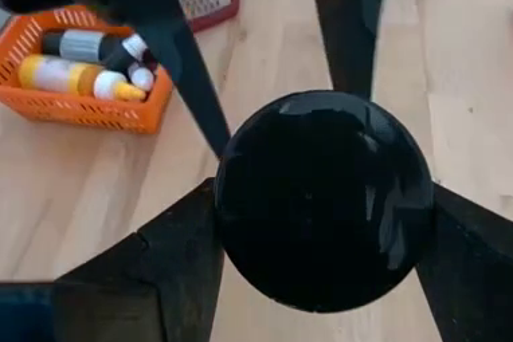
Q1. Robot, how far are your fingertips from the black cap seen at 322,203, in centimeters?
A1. About 2.1 centimeters straight-line.

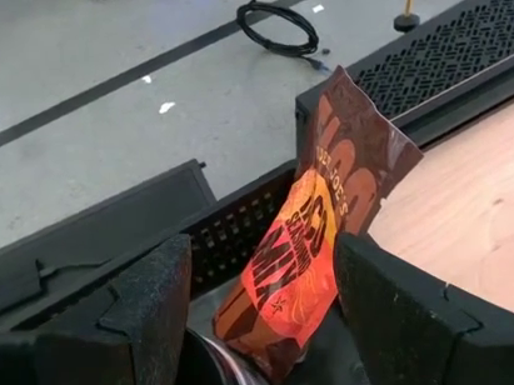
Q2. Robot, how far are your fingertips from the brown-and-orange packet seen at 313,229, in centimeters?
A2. About 5.0 centimeters straight-line.

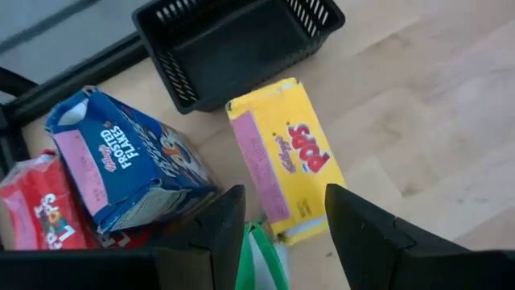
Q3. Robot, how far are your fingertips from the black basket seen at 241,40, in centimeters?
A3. About 20.8 centimeters straight-line.

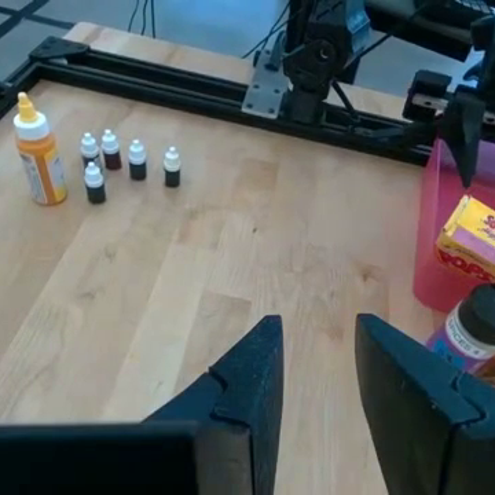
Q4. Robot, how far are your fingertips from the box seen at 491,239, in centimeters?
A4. About 32.2 centimeters straight-line.

